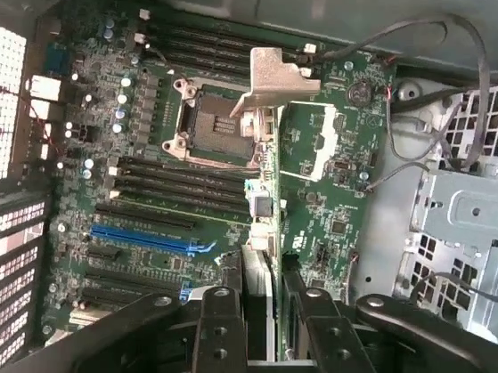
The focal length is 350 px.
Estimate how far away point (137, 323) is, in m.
0.089
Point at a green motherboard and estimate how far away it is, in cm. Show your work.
Position in the image: (126, 56)
Endpoints: (60, 162), (367, 206)
Apparent size = sqrt((367 - 60)**2 + (206 - 162)**2) = 310 px
Real size ~ 28.2 cm
Distance = focal length * real size / apparent size = 350 * 28.2 / 310 = 31.8 cm
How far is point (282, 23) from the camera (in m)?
0.296
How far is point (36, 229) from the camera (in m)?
0.303
